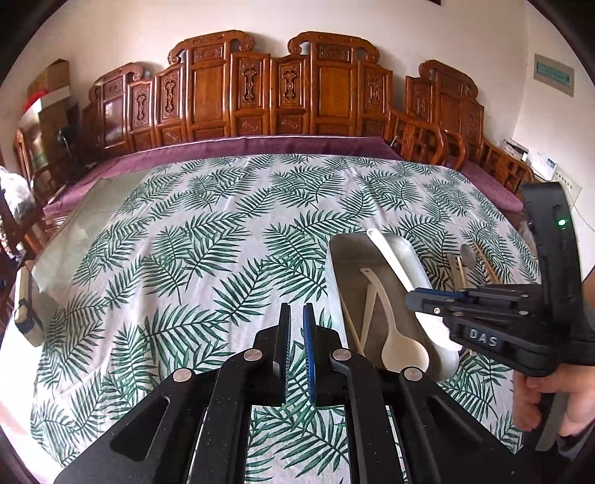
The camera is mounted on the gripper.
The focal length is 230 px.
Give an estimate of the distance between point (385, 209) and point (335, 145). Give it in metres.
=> Approximately 0.721 meters
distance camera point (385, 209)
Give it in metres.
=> Approximately 0.449 meters
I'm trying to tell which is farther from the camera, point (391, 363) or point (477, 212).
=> Point (477, 212)
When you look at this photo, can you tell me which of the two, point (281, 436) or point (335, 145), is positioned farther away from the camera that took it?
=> Point (335, 145)
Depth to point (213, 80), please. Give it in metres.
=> Approximately 0.943 meters
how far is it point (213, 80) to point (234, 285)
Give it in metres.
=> Approximately 1.252 meters
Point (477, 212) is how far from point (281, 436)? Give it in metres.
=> Approximately 0.676 meters
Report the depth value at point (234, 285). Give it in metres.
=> Approximately 0.303 meters
